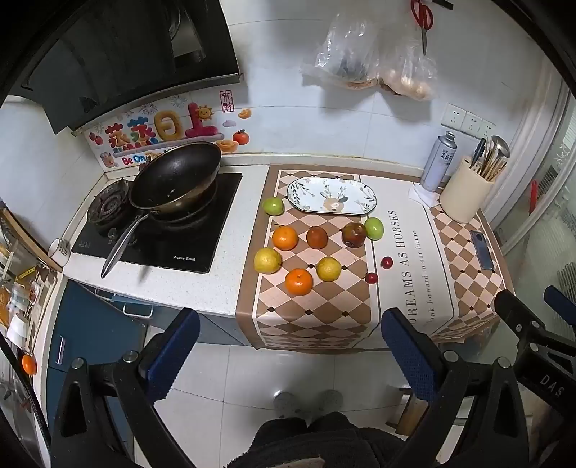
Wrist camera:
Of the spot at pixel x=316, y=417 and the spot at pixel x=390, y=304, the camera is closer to the spot at pixel x=390, y=304.
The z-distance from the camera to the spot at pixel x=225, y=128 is 694 mm.
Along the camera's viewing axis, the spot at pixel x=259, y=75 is 527 mm out.
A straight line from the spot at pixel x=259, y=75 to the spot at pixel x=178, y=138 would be 410 mm long.
